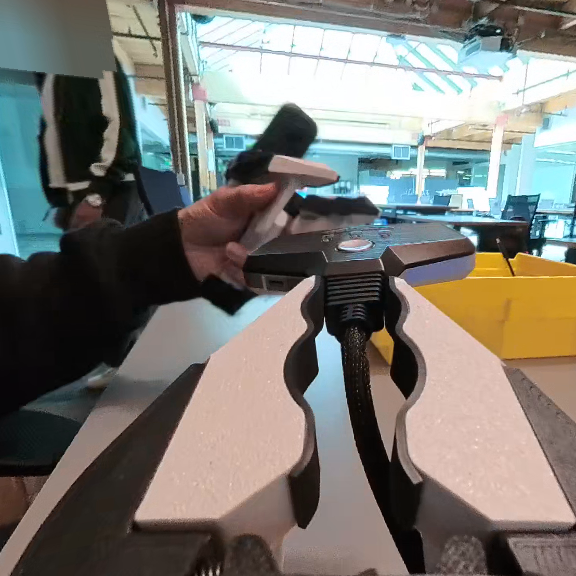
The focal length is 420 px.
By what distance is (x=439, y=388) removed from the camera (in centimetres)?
8.2

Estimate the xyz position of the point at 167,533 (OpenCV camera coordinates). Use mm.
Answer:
(-17, 37, 63)

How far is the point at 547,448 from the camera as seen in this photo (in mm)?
66

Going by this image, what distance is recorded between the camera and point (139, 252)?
1.237 feet

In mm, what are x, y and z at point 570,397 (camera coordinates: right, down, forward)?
(274, 108, 358)

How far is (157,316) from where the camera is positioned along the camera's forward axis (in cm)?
67.5

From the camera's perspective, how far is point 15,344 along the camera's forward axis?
374mm

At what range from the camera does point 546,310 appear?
43.6 centimetres

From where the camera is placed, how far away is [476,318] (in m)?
0.43

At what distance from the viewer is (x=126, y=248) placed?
38.0cm

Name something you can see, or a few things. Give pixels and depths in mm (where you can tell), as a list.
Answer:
- yellow bin (504, 305): 431 mm
- black braided HDMI cable (361, 387)
- dark HDMI switch (358, 251): 163 mm
- dark jacket (82, 143): 1364 mm
